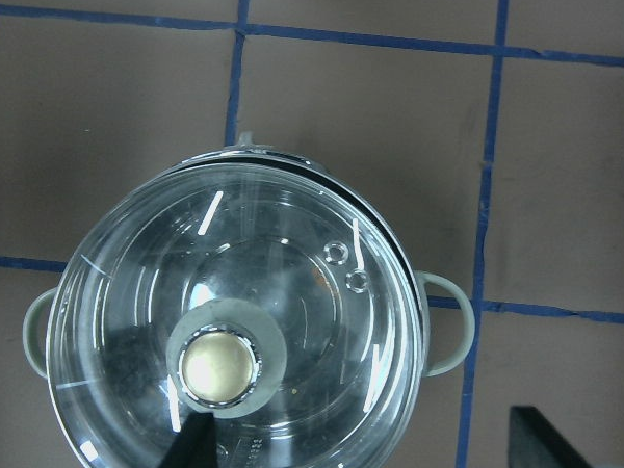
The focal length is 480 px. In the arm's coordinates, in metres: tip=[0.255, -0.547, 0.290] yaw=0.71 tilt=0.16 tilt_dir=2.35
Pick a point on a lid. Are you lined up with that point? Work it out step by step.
Lid: at (211, 290)
Where the gripper would land: (343, 329)
Offset right in the picture: about -0.107 m
Offset up in the picture: about 0.035 m
Picture right, in the arm's axes = (cos(yaw), sin(yaw)) = (cos(0.71), sin(0.71)) = (0.758, 0.652)
Picture up, in the arm's axes = (-sin(yaw), cos(yaw)) = (-0.652, 0.758)
Move = offset right * picture right + offset up * picture up = -0.107 * (0.758, 0.652) + 0.035 * (-0.652, 0.758) = (-0.104, -0.043) m
Goal = tip + move = (0.255, -0.547) + (-0.104, -0.043) = (0.151, -0.590) m
Length of the move = sqrt((-0.104)^2 + (-0.043)^2) = 0.113 m
Lined up (within 0.02 m)? 0.113 >= 0.02, so no
